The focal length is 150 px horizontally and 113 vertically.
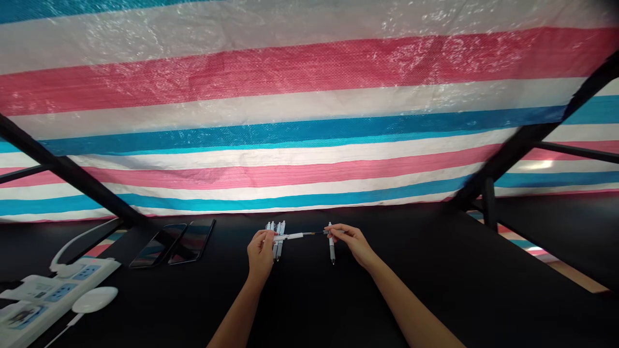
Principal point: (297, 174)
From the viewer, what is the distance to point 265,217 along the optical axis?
1.738 ft

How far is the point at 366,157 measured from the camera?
0.352 m

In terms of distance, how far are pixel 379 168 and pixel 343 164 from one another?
95mm

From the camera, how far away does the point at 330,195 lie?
43.7 cm

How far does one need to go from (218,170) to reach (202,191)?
0.327 feet

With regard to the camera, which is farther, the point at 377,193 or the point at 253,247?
the point at 377,193

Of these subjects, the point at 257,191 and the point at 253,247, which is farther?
the point at 257,191

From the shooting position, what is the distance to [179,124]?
0.951 ft

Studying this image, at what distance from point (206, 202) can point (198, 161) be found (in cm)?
17.6

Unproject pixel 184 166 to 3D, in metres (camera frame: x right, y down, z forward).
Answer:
(-0.280, -0.027, 0.379)

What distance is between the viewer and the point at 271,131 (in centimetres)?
28.9

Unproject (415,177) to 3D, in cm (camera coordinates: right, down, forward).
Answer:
(32.9, 1.2, 42.3)

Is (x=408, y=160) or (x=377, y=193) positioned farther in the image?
(x=377, y=193)

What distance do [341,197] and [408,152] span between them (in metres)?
0.223

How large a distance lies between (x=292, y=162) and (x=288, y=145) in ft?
0.177

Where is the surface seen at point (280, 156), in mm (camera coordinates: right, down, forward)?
(-36, -55, 343)

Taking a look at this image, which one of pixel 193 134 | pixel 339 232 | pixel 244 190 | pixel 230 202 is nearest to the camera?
pixel 193 134

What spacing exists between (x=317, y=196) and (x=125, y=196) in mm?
615

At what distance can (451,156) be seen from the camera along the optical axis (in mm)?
385

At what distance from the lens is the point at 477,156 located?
1.365ft

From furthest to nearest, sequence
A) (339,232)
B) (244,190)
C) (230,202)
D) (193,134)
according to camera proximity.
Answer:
(230,202), (244,190), (339,232), (193,134)

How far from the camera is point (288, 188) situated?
399 mm

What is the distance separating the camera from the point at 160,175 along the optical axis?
0.372 meters
